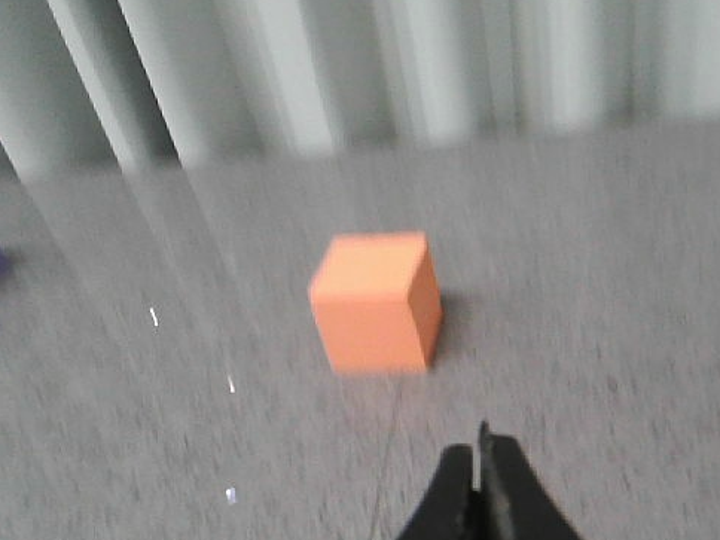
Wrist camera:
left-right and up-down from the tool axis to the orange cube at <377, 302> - Left by 2 in, down by 3 in
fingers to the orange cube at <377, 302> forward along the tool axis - 11 in
